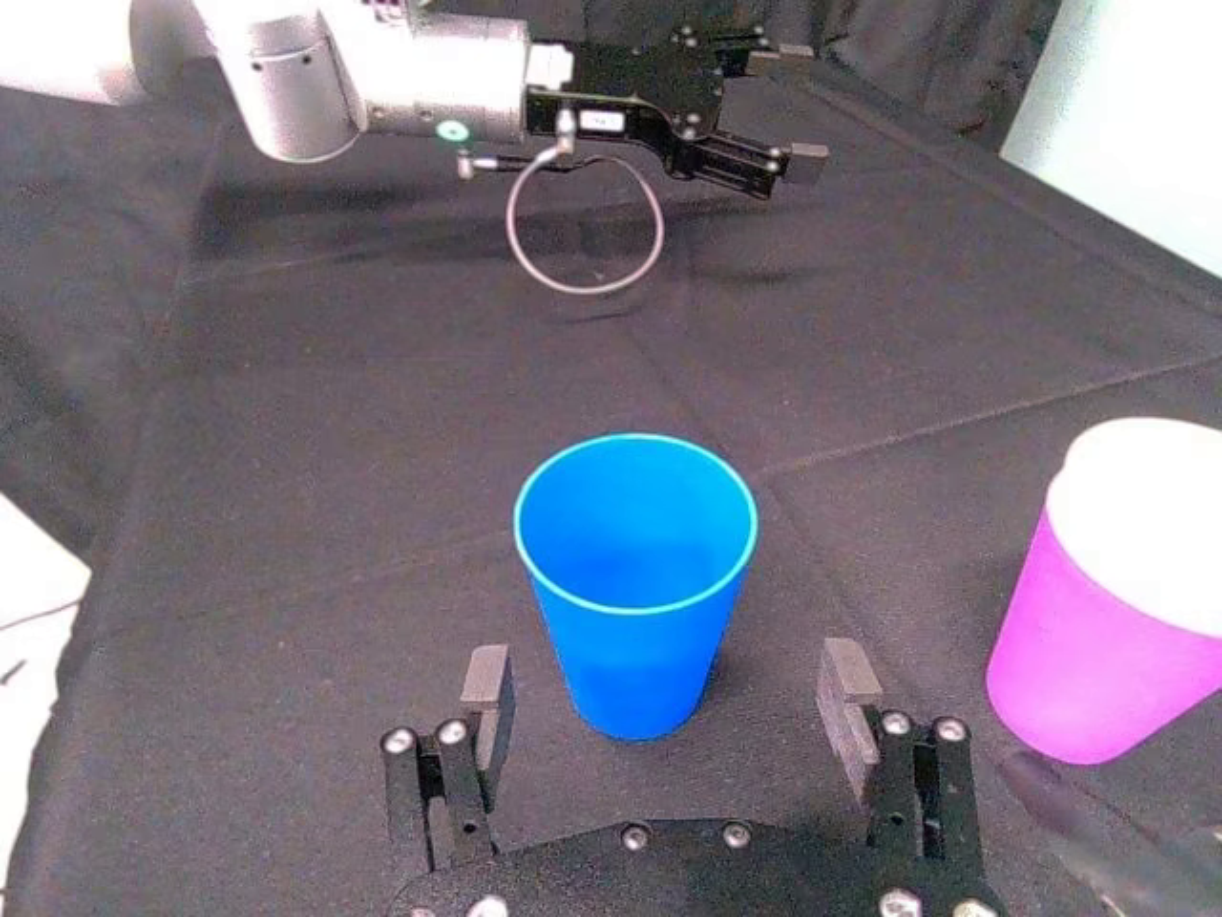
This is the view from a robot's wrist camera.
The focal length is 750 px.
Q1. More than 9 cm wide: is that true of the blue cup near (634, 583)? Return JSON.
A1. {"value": false}

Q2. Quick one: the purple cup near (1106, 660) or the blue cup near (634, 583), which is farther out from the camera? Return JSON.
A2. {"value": "blue cup"}

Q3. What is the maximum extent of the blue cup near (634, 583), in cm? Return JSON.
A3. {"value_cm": 9}

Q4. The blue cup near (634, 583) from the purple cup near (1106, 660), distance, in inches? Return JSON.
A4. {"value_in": 5}

